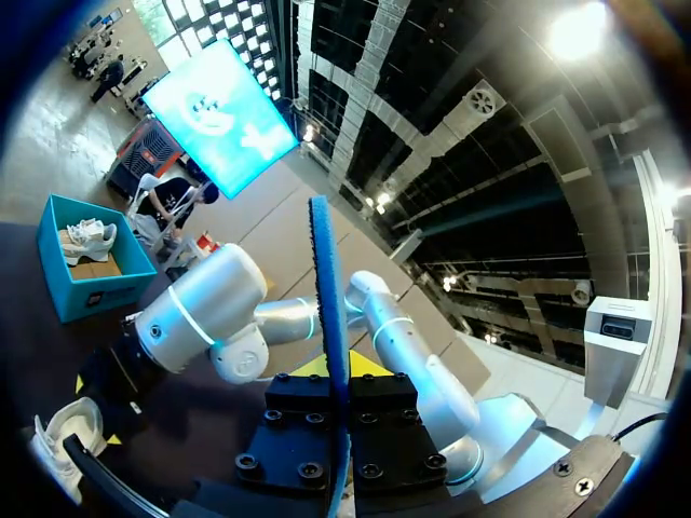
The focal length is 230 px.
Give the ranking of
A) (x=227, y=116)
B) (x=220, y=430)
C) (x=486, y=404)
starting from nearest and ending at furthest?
1. (x=486, y=404)
2. (x=220, y=430)
3. (x=227, y=116)

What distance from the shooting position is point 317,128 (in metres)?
7.940

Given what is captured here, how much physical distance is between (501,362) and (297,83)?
9613 millimetres

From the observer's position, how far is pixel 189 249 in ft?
5.624

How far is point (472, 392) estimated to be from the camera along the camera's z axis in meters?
1.983

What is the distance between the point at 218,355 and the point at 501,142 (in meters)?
5.655

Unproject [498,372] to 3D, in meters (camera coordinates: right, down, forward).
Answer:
(1.840, 1.293, 2.032)

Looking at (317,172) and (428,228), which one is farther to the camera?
(317,172)

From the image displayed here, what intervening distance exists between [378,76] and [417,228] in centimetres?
568.6

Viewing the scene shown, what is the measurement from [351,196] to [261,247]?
7.765m

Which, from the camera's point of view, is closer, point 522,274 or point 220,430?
point 220,430

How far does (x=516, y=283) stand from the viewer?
5.797 metres

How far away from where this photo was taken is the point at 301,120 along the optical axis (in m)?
7.938

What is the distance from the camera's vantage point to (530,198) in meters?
3.579

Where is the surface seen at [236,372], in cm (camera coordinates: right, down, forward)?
(-12.9, 13.1, 23.3)

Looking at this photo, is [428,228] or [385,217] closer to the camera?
[428,228]

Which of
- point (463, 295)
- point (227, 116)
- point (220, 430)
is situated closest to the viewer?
point (220, 430)

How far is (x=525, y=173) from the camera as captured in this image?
357.9 cm

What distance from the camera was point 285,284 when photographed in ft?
7.025

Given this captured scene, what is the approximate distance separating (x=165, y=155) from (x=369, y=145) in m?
6.364

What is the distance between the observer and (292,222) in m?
2.285

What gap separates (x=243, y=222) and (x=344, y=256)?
1.157 metres

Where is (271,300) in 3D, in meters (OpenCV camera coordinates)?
(-0.692, 0.350, 2.108)
